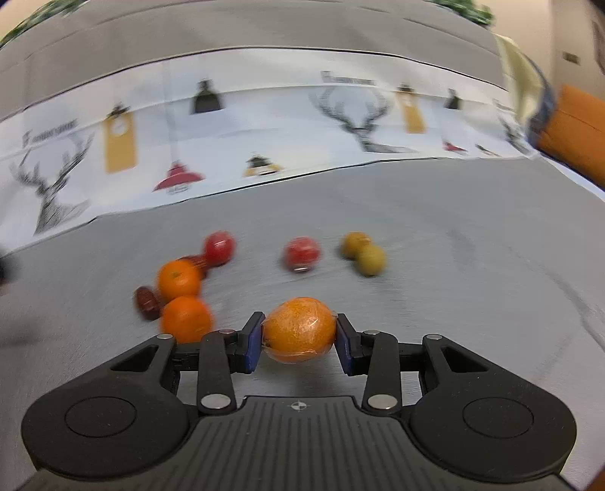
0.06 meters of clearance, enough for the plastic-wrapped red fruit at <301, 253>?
Yes

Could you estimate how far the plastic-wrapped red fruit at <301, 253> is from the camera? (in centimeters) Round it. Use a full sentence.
The range from the camera to the plastic-wrapped red fruit at <301, 253> is 24 centimeters.

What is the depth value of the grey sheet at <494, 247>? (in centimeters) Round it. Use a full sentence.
The distance from the camera to the grey sheet at <494, 247> is 27 centimeters.

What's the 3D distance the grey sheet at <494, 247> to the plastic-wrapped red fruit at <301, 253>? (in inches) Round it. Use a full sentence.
The distance separating the grey sheet at <494, 247> and the plastic-wrapped red fruit at <301, 253> is roughly 9 inches.

